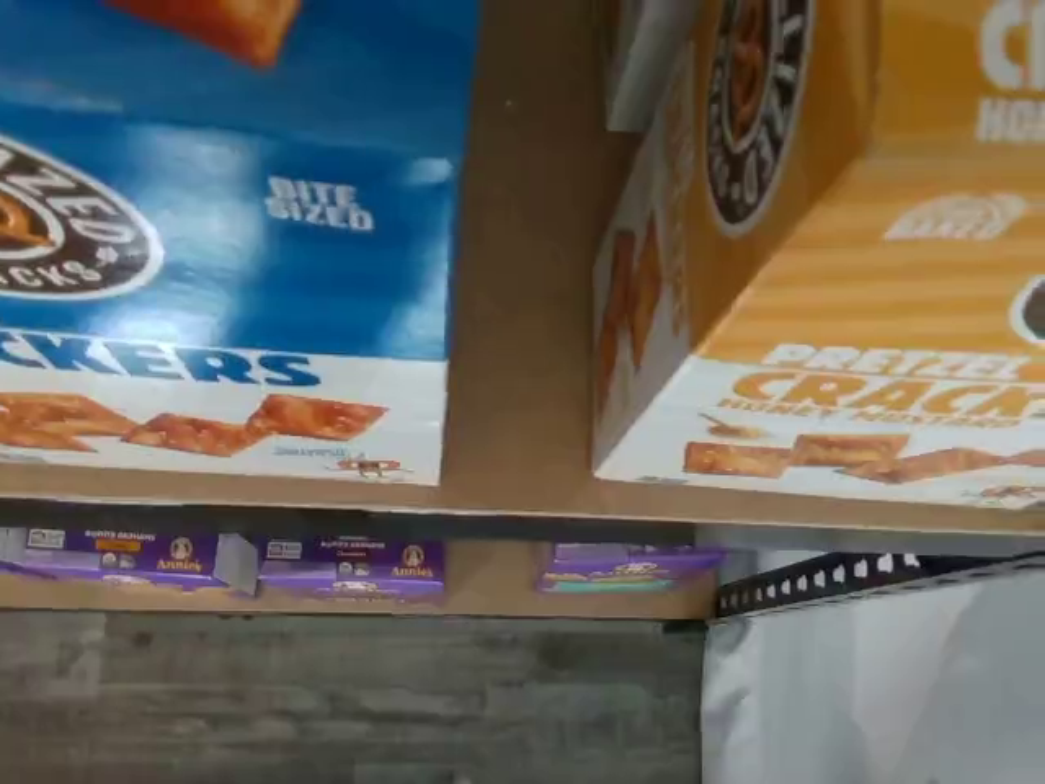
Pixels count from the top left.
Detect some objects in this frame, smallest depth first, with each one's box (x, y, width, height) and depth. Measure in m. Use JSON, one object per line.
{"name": "yellow cracker box", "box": [875, 0, 170, 155], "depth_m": 0.111}
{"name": "blue cracker box", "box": [0, 0, 478, 483], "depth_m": 0.135}
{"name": "yellow cracker box", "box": [593, 0, 452, 508], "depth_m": 0.152}
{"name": "black metal rack", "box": [715, 552, 330, 69], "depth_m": 0.683}
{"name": "purple snack box", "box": [260, 536, 184, 65], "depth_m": 0.748}
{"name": "purple snack box", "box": [0, 528, 258, 68], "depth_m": 0.788}
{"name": "purple snack box", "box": [537, 542, 188, 51], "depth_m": 0.801}

